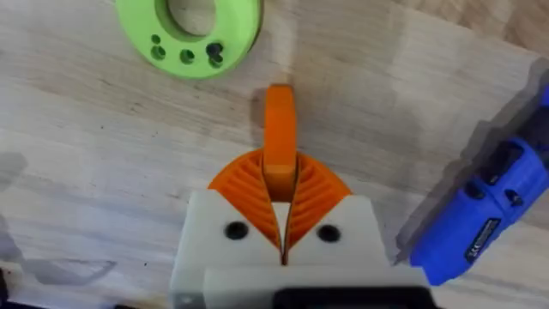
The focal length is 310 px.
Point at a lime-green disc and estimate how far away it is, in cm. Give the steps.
Position in the image: (191, 56)
Edges: (130, 39), (254, 39)
Span in pixels = 254 − 130 = 124 px
True span ≈ 8.0 cm
Distance from the camera = focal length × true span ÷ span in pixels = 310 × 8.0 ÷ 124 = 20.0 cm
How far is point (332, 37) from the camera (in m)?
0.216
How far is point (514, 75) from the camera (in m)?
0.226
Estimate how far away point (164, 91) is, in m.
0.241
